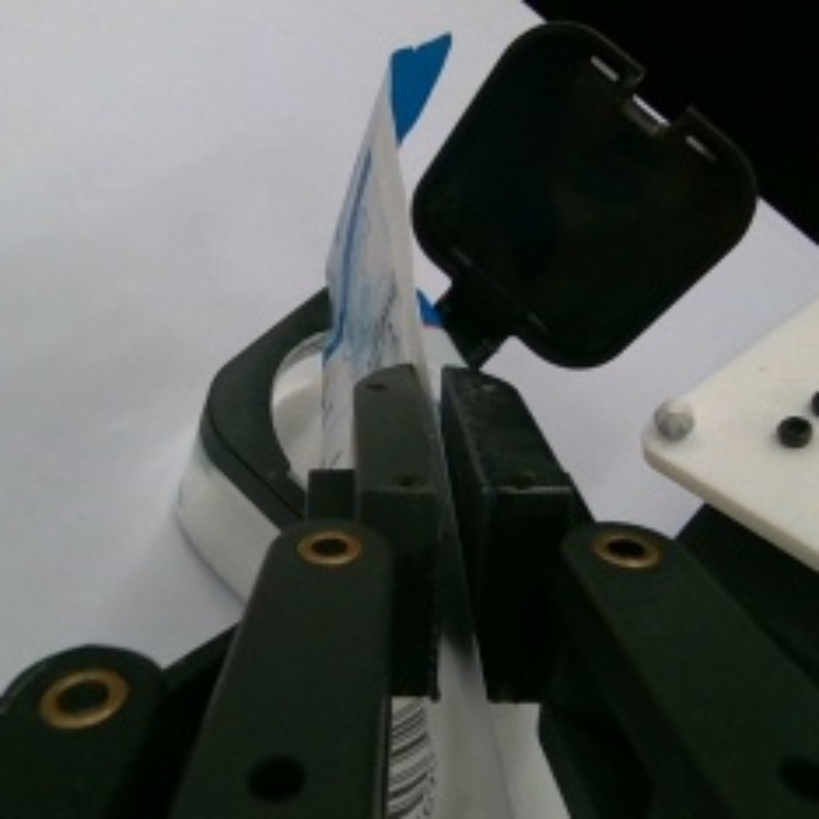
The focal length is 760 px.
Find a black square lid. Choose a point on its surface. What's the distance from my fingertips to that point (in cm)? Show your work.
Where the fingertips would meet: pixel (421, 433), depth ≈ 11.2 cm
Black square lid: pixel (582, 208), depth ≈ 19.5 cm
Ahead = object depth - fingertip depth = 19.5 - 11.2 = 8.3 cm
Right of the fingertips ≈ 4.9 cm
Down from the fingertips ≈ -5.7 cm
Total distance = √(ahead² + right² + down²) = √(8.3² + 4.9² + (-5.7)²) = 11.2 cm
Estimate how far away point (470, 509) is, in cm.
8.7
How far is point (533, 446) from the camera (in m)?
0.091
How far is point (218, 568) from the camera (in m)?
0.245
